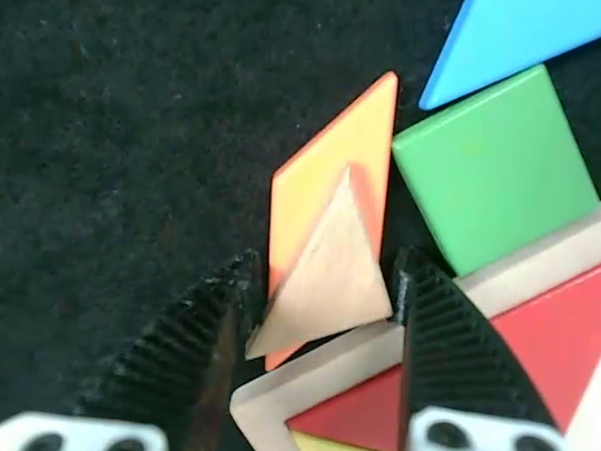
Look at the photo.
Question: Guess how far the green square at pixel <495, 170> is from the lens. Use millimetres.
Answer: 111 mm

Question: Let me check the distance from the green square at pixel <495, 170> to the pale wood-coloured triangle at pixel <328, 277>. Use millimetres.
Answer: 43 mm

Question: Along the viewing direction, how far away is the wooden tray at pixel <279, 389>? Use millimetres.
Answer: 130 mm

Question: which is deeper the light blue triangle at pixel <523, 15> or the point at <555, 378>
Answer: the point at <555, 378>

